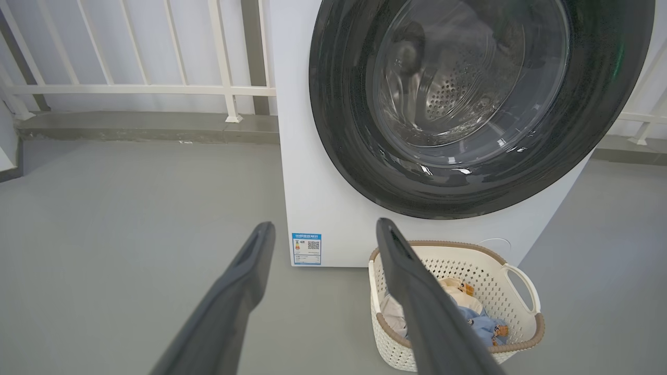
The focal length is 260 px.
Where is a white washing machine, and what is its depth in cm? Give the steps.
Pixel: (452, 98)
Edge pixels: (280, 133), (604, 133)
Size in the image = 604 − 280 = 324 px
Real size ≈ 51.5 cm
Depth = focal length × real size / size in the image = 260 × 51.5 / 324 = 41.3 cm
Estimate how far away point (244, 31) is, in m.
1.078
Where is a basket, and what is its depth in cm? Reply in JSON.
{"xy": [466, 262], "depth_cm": 56.1}
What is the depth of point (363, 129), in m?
0.412
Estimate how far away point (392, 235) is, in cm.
9.8
